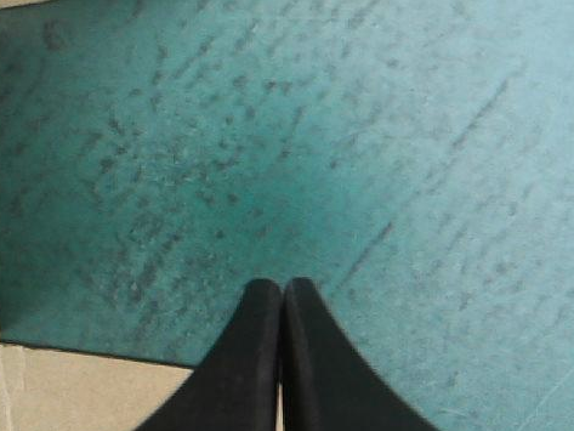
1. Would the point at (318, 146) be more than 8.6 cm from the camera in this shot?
yes
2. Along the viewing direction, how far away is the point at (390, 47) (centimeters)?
I'd say 17.7 cm.
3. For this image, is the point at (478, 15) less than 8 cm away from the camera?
no
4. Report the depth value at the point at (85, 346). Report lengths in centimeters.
19.4 cm or so.
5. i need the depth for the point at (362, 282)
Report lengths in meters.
That's 0.191 m.
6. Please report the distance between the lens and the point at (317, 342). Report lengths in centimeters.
9.4 cm.
